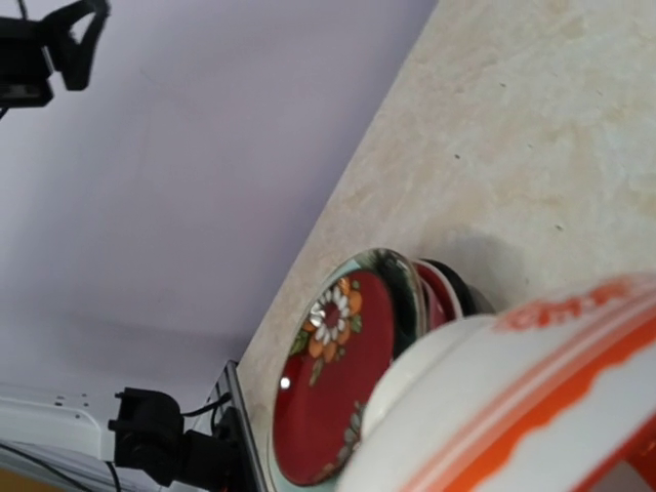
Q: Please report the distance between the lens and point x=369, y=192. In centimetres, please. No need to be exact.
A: 61 cm
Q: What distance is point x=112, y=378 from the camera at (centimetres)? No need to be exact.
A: 75 cm
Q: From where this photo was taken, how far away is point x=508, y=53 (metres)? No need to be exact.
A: 0.46 m
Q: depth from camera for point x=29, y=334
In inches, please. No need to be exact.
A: 27 in
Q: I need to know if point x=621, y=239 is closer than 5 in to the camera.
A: nope
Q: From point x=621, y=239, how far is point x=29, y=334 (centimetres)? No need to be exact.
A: 75 cm
